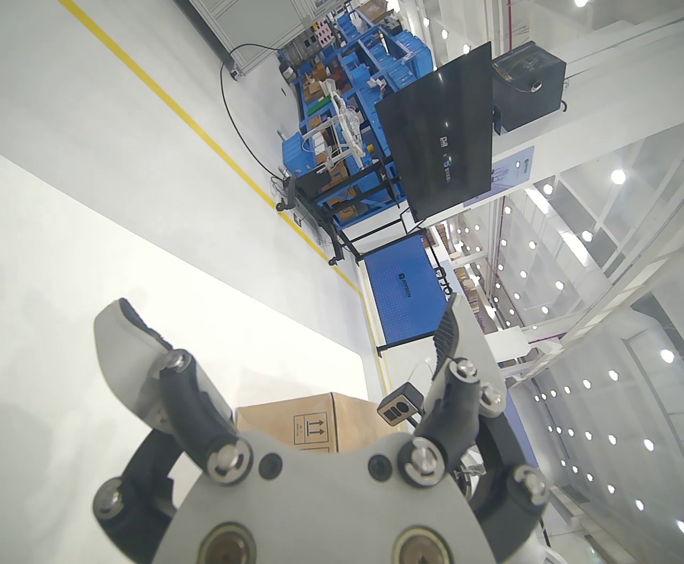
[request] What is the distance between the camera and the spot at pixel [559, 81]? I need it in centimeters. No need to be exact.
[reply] The camera is 241 centimeters from the spot at pixel [559, 81].
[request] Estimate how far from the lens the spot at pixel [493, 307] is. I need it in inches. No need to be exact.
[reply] Depth: 227 inches.
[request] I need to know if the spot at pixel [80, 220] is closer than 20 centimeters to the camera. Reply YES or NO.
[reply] NO
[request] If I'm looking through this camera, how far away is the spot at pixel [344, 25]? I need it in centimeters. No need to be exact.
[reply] Estimated at 459 centimeters.
